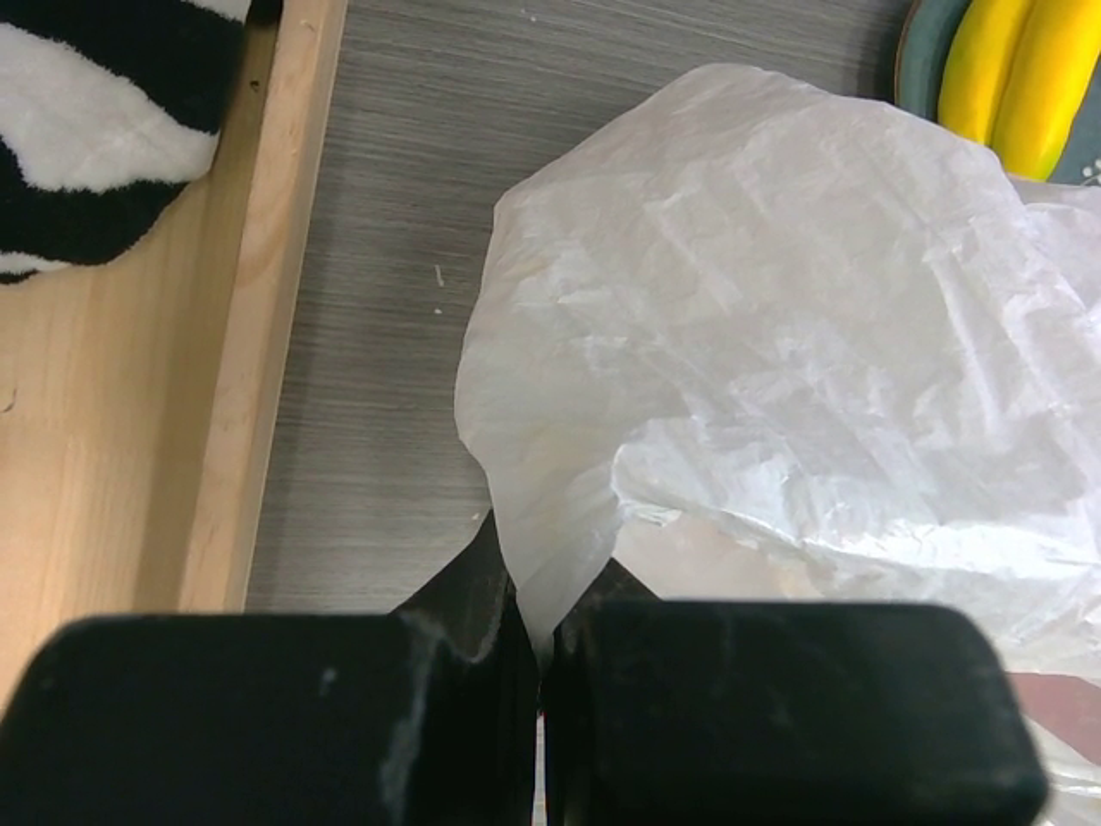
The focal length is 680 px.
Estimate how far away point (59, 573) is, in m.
0.279
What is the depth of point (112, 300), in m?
0.288
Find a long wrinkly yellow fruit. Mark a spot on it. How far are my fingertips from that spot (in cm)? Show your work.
Where the fingertips would meet: pixel (536, 499), depth ~ 14.9 cm
Long wrinkly yellow fruit: pixel (984, 43), depth ~ 36.5 cm
Ahead = object depth - fingertip depth = 36.5 - 14.9 = 21.6 cm
Right of the fingertips ~ 24.0 cm
Down from the fingertips ~ -22.2 cm
Total distance = sqrt(ahead**2 + right**2 + down**2) = sqrt(21.6**2 + 24.0**2 + (-22.2)**2) = 39.2 cm
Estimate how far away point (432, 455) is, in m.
0.325
